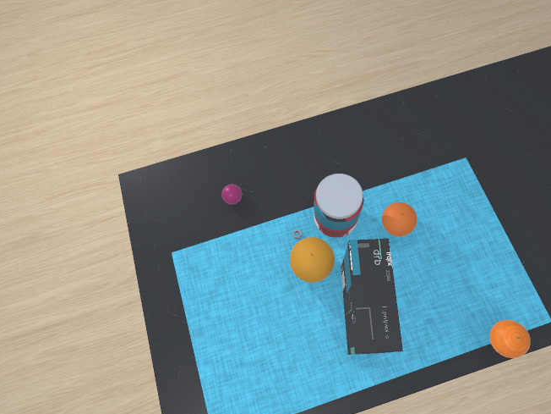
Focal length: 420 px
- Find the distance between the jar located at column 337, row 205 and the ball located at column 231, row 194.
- They're about 22.3 cm apart.
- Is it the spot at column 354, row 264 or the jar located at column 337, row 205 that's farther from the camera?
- The jar located at column 337, row 205, I'd say.
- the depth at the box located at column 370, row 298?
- It's 56.6 cm away.
